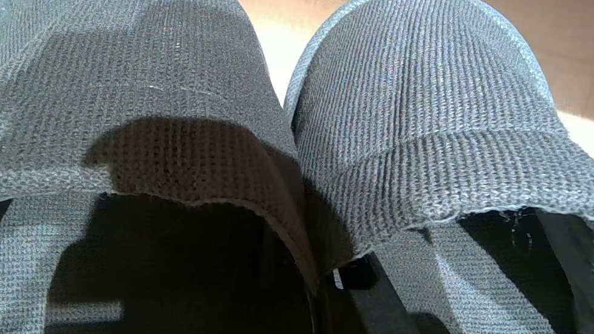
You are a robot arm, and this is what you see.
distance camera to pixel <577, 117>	578 mm
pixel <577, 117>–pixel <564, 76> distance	61 mm
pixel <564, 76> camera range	569 mm
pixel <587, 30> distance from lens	565 mm
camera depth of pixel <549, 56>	563 mm
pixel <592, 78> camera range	574 mm
